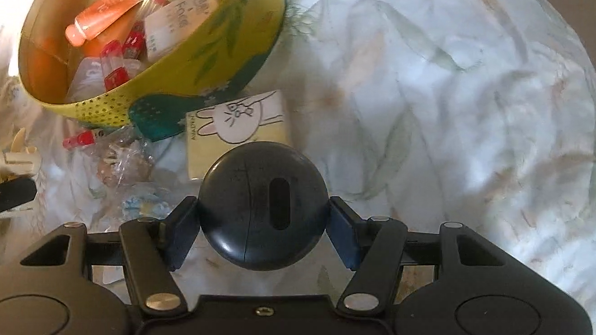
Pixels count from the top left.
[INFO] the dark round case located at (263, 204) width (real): 51 millimeters
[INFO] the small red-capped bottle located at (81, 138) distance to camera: 244 millimeters
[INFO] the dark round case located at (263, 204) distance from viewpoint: 123 millimeters
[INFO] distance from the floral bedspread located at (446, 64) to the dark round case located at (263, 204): 190 millimeters
